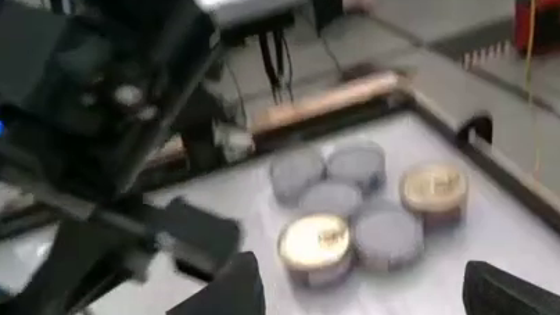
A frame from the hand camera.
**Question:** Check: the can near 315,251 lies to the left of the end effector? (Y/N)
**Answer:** Y

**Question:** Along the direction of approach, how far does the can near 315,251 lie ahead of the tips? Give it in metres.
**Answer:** 0.355 meters

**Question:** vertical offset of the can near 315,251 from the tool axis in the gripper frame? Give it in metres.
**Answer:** down 0.176 meters

